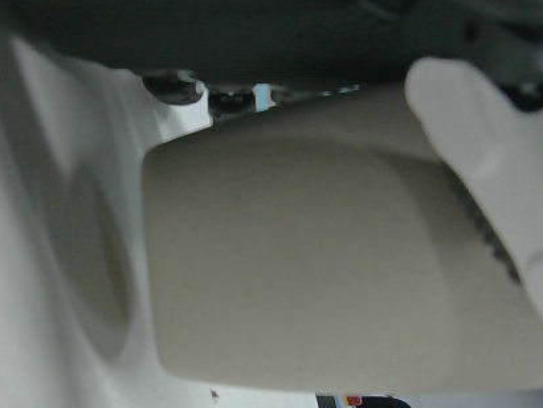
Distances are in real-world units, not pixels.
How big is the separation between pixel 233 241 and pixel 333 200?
0.060ft

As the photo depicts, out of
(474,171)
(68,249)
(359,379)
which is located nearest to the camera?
(474,171)

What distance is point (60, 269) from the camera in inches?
4.75

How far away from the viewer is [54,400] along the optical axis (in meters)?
0.106

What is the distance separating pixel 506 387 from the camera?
101 millimetres

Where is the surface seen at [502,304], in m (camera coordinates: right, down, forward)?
(0.035, 0.015, 0.095)

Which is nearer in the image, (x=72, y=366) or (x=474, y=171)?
(x=474, y=171)

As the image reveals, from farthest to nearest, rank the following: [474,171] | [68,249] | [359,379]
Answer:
[68,249] > [359,379] > [474,171]

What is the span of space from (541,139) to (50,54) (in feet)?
0.364

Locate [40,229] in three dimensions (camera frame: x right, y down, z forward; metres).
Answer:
(-0.045, 0.005, 0.117)

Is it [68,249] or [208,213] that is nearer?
[208,213]

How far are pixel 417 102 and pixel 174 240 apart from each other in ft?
0.158

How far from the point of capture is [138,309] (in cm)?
16.1

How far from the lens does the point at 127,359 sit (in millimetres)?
145

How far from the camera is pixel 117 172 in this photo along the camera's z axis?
0.171m

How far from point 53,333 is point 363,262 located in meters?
0.059

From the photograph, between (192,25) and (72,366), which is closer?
(192,25)

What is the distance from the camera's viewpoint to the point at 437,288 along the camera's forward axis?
9.7 cm

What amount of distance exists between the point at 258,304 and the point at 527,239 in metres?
0.043

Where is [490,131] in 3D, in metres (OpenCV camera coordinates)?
(0.027, -0.009, 0.080)

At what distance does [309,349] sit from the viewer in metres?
0.104

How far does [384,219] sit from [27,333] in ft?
0.209

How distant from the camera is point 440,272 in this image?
9.7cm
